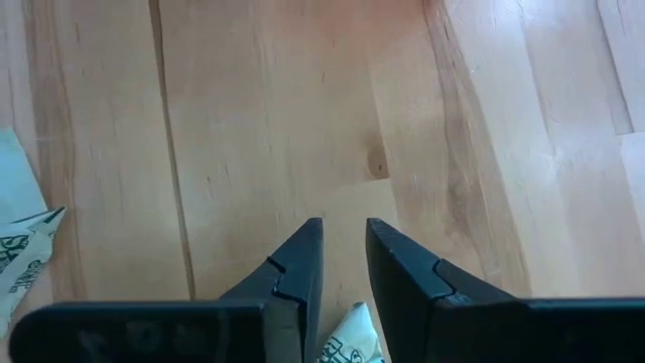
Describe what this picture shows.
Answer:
A black two-fingered gripper points over a light wooden surface, with a pale printed wrapper at the left edge and another pale printed item partly visible between the fingers at the bottom.
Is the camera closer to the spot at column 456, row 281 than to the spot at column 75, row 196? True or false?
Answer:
True.
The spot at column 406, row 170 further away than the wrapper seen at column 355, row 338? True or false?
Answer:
True.
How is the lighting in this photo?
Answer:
Bright, with some glare on the right
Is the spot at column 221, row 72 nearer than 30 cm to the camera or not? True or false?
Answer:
True.
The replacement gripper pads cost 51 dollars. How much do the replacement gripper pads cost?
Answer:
The replacement gripper pads cost 51 dollars.
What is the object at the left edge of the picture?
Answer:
It is a crumpled white and pale blue wrapper or packet with dark printing on it.
